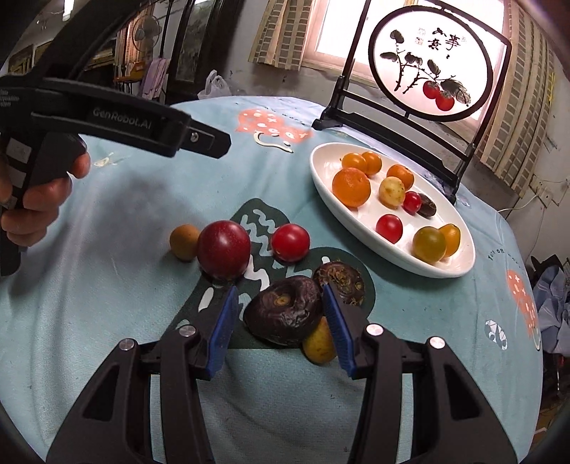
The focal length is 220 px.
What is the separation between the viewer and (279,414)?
0.302 feet

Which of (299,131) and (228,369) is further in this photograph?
(299,131)

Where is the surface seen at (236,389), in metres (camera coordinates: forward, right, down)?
(0.099, -0.026, 0.089)

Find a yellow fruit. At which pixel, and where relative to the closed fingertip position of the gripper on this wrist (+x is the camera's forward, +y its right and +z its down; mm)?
(318, 344), offset (-17, 20, 27)

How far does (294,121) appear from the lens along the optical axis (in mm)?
443

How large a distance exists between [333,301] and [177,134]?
10.4 centimetres

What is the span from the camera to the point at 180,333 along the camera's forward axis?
7.2cm

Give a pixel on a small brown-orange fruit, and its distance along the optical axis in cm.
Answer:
(184, 242), 14.5 cm

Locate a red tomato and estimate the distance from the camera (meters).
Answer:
(290, 243), 0.163 meters

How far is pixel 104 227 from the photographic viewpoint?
0.492 ft

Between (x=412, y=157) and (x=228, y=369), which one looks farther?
(x=412, y=157)

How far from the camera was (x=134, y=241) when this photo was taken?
151mm

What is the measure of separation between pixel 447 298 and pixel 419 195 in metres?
0.149

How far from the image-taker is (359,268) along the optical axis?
0.601 ft

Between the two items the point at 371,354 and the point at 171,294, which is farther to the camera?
the point at 171,294

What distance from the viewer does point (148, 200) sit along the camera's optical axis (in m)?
0.188

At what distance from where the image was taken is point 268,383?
106mm

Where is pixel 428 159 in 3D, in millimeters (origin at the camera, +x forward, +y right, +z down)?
(397, 332, -167)

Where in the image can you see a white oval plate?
(459, 266)

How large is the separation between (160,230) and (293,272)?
0.117 metres

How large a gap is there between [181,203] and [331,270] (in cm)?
14.9

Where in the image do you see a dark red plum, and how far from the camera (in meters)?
(224, 247), 0.132 meters

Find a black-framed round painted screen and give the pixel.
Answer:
(431, 60)
